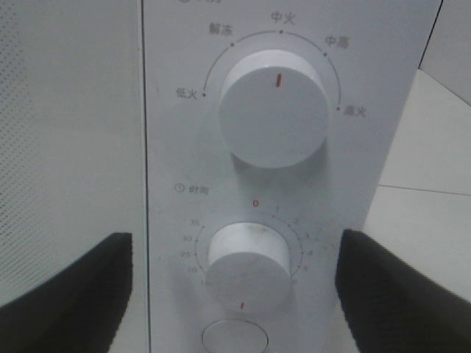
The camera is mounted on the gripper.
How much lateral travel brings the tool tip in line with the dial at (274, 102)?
Right 0.012m.
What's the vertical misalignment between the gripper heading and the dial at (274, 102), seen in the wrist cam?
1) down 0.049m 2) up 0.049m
2) up 0.049m
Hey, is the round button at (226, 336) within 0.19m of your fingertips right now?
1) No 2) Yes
2) Yes
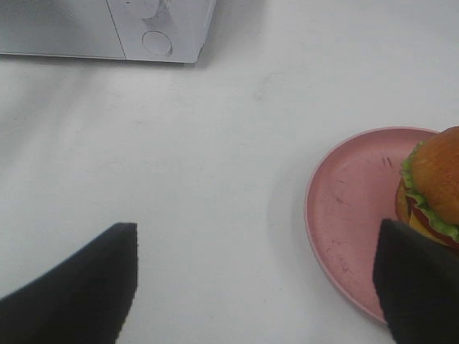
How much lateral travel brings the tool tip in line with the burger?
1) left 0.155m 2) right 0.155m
2) right 0.155m
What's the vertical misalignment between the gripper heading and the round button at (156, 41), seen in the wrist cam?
Up 0.012m.
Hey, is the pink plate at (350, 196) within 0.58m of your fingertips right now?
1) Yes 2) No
1) Yes
